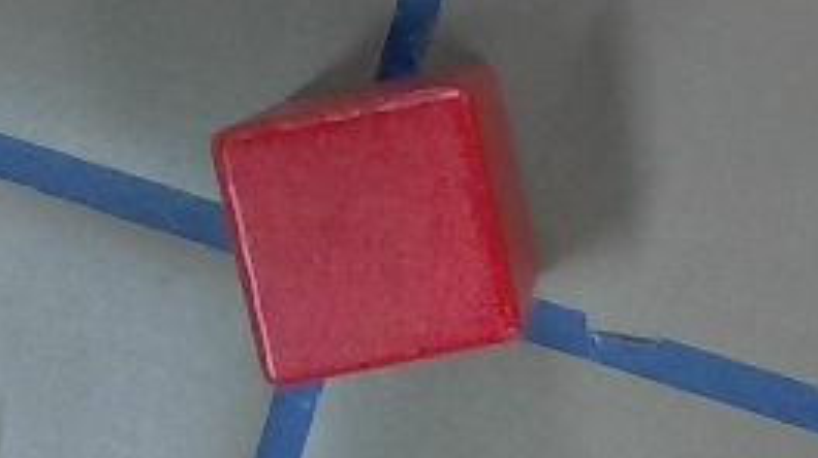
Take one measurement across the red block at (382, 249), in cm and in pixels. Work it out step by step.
Real span ≈ 5.0 cm
Edge pixels: (350, 93), (406, 360)
Span in the image = √((406 - 350)² + (360 - 93)²) = 273 px
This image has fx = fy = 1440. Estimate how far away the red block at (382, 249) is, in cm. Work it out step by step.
Distance = focal length · real span / span in the image = 1440 · 5.0 / 273 = 26.4 cm
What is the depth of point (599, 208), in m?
0.310
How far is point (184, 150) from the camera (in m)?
0.314
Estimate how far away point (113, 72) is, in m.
0.313
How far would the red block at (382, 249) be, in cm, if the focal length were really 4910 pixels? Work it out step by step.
Distance = focal length · real span / span in the image = 4910 · 5.0 / 273 = 89.9 cm
